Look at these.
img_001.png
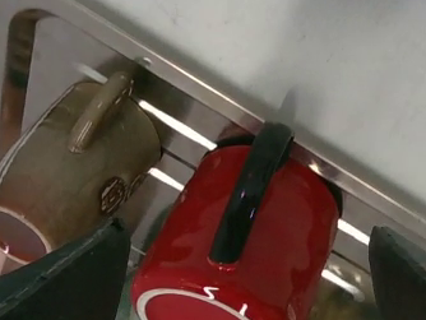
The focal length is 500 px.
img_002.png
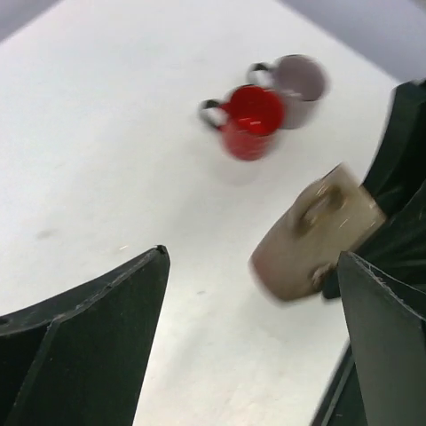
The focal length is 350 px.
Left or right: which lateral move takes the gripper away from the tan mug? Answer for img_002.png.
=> left
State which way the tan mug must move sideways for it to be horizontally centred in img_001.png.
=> right
